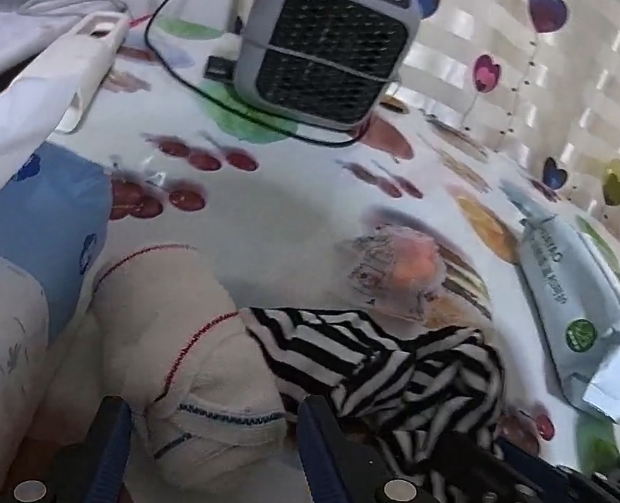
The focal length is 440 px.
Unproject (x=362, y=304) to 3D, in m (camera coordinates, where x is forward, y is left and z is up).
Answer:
(0.214, -0.026, -0.025)

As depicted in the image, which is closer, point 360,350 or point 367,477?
point 367,477

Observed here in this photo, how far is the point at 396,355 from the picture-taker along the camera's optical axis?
0.164 metres

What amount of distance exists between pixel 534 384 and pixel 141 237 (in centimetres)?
24.3

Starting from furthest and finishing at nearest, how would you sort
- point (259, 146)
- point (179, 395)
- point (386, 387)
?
point (259, 146), point (386, 387), point (179, 395)

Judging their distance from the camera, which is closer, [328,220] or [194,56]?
[328,220]

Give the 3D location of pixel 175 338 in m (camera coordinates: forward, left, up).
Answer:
(0.113, 0.036, -0.023)

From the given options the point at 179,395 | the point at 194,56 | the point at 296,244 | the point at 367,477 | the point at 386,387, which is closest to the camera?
the point at 367,477

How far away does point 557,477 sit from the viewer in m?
0.134

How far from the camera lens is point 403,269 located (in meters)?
0.210

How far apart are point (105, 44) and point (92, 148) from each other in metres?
0.110

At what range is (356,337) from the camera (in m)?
0.167

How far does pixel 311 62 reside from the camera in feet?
0.960

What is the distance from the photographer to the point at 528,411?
22.1 cm

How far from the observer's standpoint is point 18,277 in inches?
3.45

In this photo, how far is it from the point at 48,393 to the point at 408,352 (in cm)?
13.7

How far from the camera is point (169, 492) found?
12.1cm

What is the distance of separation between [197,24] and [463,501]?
0.509m

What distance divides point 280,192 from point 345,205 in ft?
0.146

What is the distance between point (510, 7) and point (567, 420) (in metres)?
0.474

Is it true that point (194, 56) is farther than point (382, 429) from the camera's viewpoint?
Yes

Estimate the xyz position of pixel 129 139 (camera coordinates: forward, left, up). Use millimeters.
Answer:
(241, 105, 70)

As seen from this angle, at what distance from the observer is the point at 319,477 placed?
9.4cm
